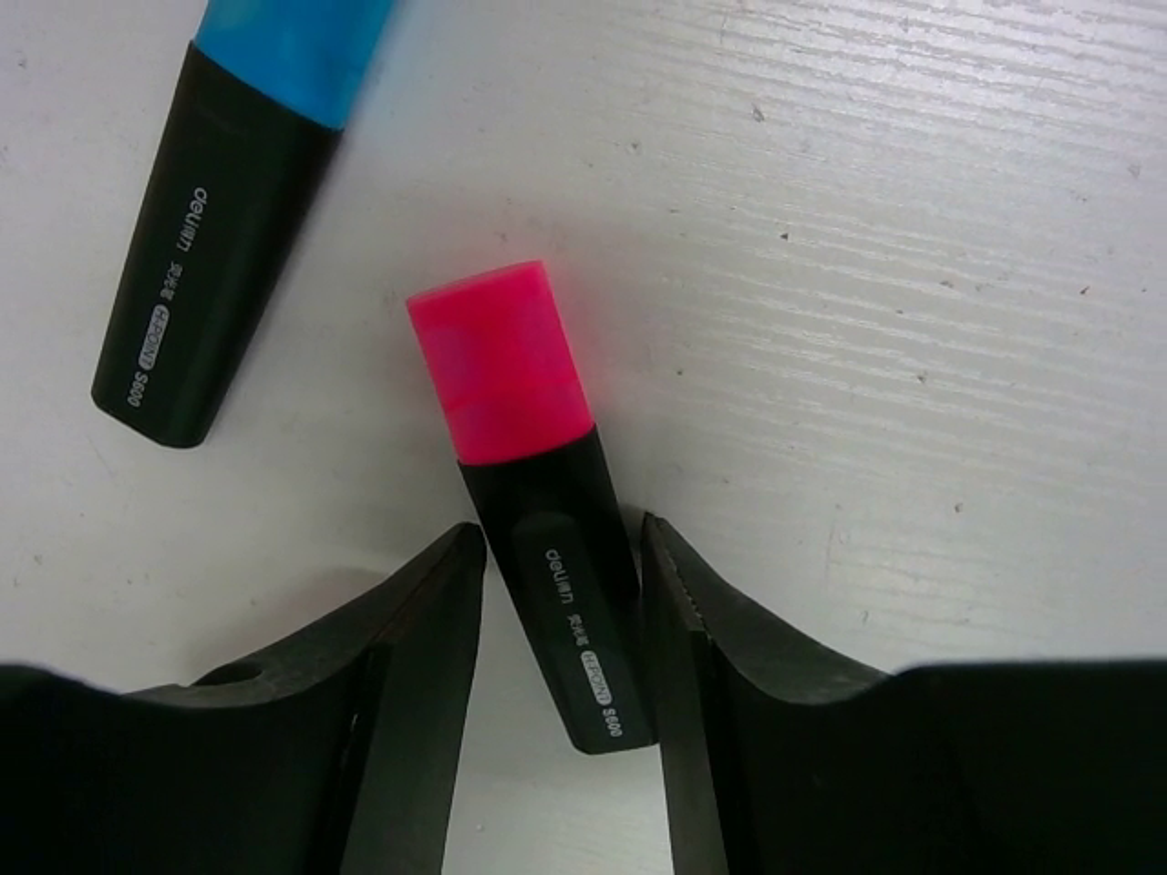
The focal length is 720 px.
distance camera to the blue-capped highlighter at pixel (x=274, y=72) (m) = 0.11
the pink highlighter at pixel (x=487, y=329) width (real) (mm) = 25
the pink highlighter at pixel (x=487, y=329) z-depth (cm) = 12
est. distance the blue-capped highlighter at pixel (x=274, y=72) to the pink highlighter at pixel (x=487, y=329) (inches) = 2
